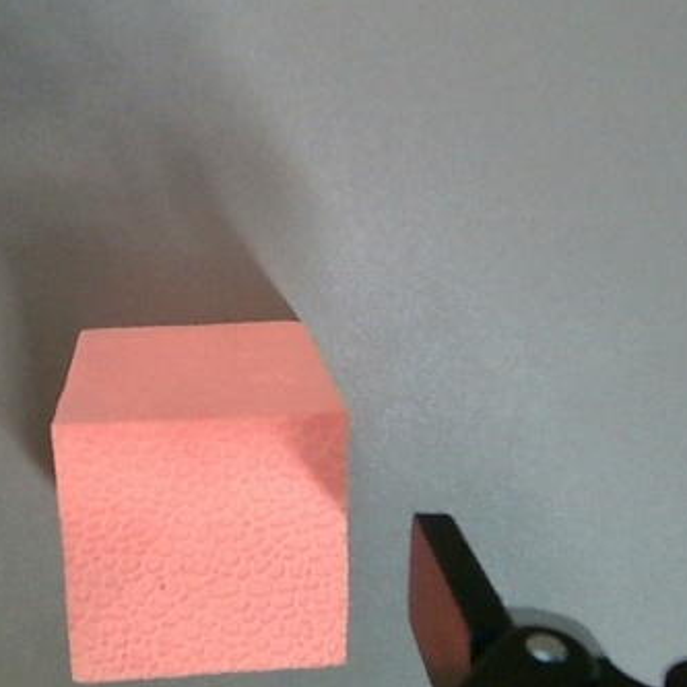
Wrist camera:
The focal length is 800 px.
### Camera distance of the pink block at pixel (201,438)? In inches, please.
6.1 inches

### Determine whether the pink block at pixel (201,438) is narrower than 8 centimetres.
Yes

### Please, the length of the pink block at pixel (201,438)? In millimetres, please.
79 millimetres

